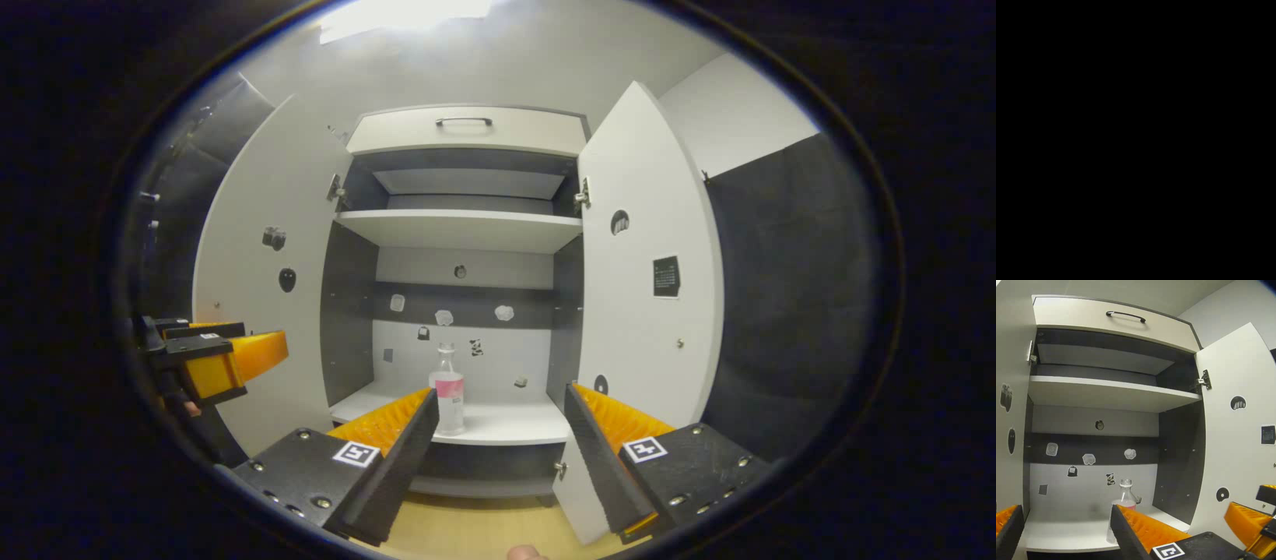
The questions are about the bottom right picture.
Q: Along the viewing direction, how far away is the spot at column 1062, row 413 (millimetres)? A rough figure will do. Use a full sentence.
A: From the viewpoint of this photo, the spot at column 1062, row 413 is 595 mm away.
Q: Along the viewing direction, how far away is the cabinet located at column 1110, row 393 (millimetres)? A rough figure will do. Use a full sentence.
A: From the viewpoint of this photo, the cabinet located at column 1110, row 393 is 464 mm away.
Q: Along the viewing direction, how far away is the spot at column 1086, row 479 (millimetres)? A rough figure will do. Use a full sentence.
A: From the viewpoint of this photo, the spot at column 1086, row 479 is 610 mm away.
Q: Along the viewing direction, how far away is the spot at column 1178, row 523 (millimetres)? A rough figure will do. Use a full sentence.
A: From the viewpoint of this photo, the spot at column 1178, row 523 is 503 mm away.
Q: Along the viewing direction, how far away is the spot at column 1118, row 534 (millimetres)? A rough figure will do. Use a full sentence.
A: From the viewpoint of this photo, the spot at column 1118, row 534 is 113 mm away.
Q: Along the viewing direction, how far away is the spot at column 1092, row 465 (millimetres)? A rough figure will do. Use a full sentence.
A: From the viewpoint of this photo, the spot at column 1092, row 465 is 622 mm away.
